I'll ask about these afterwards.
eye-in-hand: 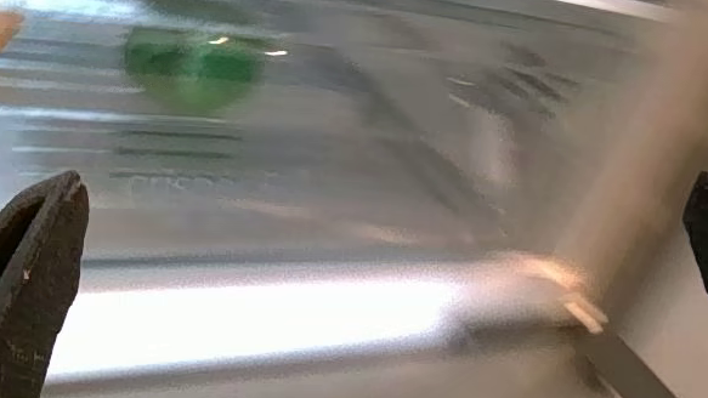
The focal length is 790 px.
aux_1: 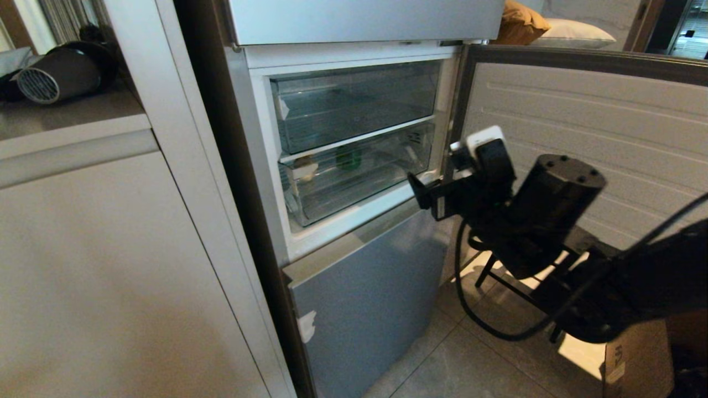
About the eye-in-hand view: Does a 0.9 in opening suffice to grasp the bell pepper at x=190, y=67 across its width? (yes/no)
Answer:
no
